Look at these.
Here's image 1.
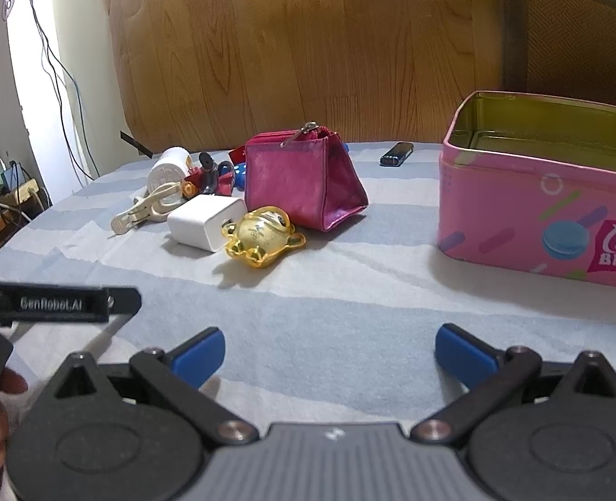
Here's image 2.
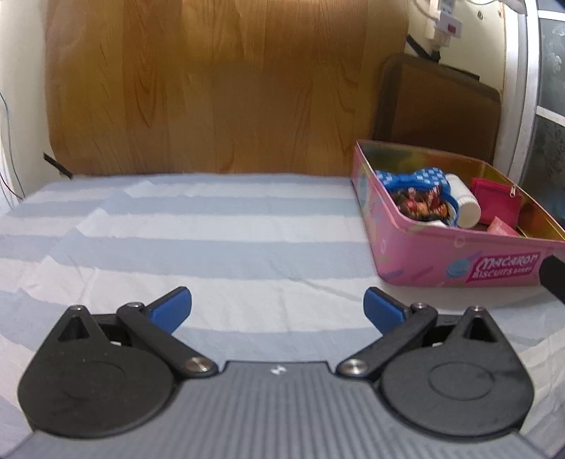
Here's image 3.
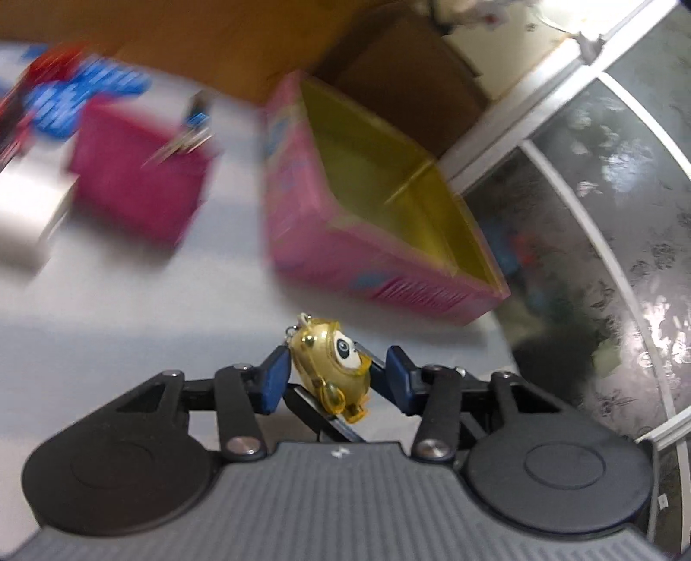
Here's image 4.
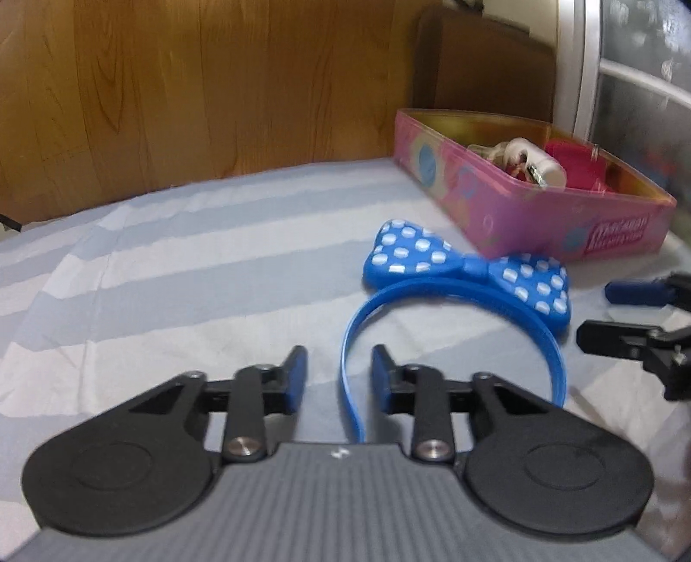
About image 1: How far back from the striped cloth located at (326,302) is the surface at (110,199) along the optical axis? Measured from the camera, the surface at (110,199) sits behind the striped cloth located at (326,302) by 11 in.
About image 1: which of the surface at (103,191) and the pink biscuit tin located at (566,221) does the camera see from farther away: Of the surface at (103,191) and the pink biscuit tin located at (566,221), the one with the larger depth is the surface at (103,191).
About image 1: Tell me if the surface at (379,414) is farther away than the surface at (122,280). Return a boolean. false
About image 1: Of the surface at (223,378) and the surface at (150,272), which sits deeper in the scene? Between the surface at (223,378) and the surface at (150,272), the object deeper in the scene is the surface at (150,272).
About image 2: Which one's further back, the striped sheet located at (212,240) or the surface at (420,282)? For the striped sheet located at (212,240) versus the surface at (420,282), the deeper object is the striped sheet located at (212,240).
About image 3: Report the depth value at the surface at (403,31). The camera depth at the surface at (403,31) is 14 in.
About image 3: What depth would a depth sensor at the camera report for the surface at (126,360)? The surface at (126,360) has a depth from the camera of 5 in.
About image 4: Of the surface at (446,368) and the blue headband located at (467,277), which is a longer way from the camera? Given the surface at (446,368) and the blue headband located at (467,277), the farther one from the lens is the blue headband located at (467,277).
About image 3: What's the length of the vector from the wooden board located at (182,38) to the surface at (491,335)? The actual distance between the wooden board located at (182,38) and the surface at (491,335) is close to 24 in.
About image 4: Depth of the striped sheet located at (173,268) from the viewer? The picture puts the striped sheet located at (173,268) at a depth of 9 in.
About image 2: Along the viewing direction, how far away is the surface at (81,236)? The camera depth at the surface at (81,236) is 11 in.
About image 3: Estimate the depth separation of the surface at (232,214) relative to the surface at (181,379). The difference in camera distance, the surface at (232,214) minus the surface at (181,379), is 6 in.
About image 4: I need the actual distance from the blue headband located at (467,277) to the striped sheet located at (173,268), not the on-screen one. The estimated distance from the striped sheet located at (173,268) to the blue headband located at (467,277) is 9 in.
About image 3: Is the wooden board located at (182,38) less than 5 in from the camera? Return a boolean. false
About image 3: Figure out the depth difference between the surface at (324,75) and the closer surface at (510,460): The distance from the camera to the surface at (324,75) minus the distance to the surface at (510,460) comes out to 14 in.
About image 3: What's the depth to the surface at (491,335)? Looking through the camera, the surface at (491,335) is about 18 in away.
